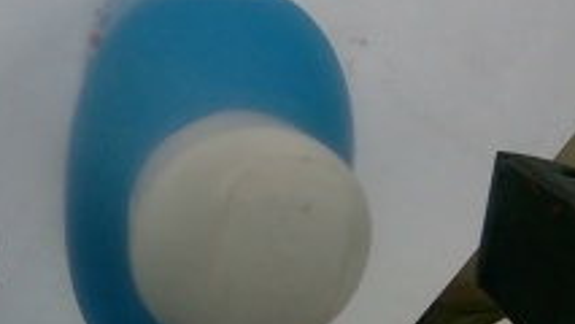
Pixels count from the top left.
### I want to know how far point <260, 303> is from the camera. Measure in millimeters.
approximately 83mm

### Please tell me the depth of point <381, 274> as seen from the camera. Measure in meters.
approximately 0.337m

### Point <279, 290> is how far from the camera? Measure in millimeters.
approximately 83mm

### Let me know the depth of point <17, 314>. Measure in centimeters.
approximately 27.8cm

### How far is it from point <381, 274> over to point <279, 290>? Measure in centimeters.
approximately 26.3cm

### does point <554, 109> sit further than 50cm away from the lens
no

